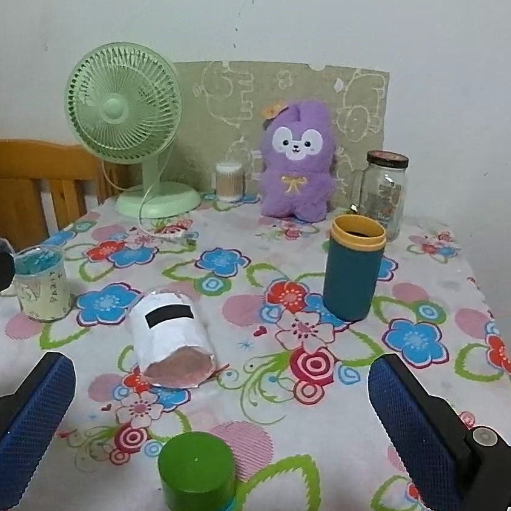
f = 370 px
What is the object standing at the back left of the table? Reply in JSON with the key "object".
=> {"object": "electric fan"}
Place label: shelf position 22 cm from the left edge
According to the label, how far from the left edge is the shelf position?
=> 22 cm
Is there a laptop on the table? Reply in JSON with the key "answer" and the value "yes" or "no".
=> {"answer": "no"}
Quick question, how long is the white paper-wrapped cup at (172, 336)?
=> 3.7 inches
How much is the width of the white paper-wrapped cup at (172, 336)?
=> 2.6 inches
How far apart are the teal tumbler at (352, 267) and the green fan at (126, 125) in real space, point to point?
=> 16.7 inches
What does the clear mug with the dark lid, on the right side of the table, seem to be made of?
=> Clear glass
